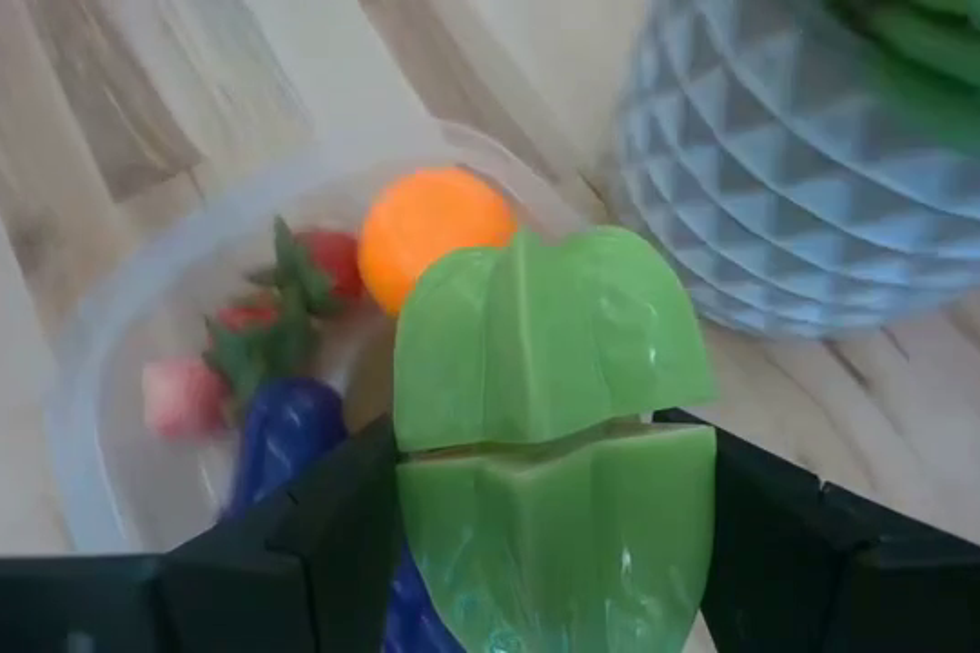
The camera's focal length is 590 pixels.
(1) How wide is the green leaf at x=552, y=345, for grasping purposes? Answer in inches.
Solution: I'd put it at 1.2 in.
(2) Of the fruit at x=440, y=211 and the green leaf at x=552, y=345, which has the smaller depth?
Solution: Should be the green leaf.
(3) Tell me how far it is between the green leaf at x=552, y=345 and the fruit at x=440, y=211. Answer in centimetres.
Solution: Best guess: 10.2 cm.
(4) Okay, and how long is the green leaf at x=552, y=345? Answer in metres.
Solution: Maybe 0.046 m.
